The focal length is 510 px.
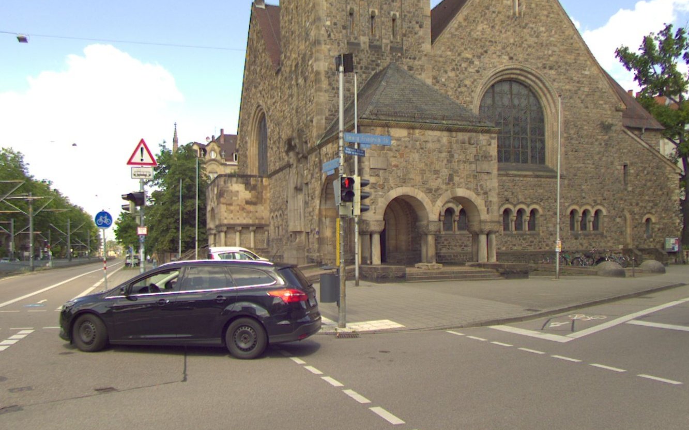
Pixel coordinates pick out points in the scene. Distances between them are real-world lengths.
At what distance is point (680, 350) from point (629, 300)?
28.1 feet

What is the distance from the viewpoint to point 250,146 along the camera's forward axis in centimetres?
4340

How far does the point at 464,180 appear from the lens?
2423cm

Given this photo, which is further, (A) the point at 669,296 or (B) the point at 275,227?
(B) the point at 275,227

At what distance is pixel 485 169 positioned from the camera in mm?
24668

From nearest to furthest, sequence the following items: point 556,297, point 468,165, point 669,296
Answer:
1. point 556,297
2. point 669,296
3. point 468,165

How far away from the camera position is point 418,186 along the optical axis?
2328cm

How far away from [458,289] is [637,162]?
93.0ft

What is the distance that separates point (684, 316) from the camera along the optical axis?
12052 millimetres

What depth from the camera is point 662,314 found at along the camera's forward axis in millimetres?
12684

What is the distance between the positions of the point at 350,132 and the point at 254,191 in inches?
1011

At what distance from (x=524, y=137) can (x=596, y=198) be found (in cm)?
630

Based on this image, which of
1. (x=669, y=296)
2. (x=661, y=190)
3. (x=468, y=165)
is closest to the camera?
(x=669, y=296)

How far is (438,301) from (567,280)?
10151mm

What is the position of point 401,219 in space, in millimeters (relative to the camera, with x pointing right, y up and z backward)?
(3113, -270, -29177)

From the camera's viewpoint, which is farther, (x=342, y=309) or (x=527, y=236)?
(x=527, y=236)

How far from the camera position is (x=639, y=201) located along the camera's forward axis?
39643 mm

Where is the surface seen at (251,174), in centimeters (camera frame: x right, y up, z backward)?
(-665, 282, -3632)

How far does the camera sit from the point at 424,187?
23417 mm

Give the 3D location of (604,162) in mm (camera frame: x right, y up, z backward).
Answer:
(17303, 3349, -37176)

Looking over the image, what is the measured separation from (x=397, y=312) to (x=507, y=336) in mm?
3392

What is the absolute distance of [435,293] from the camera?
16.6 meters
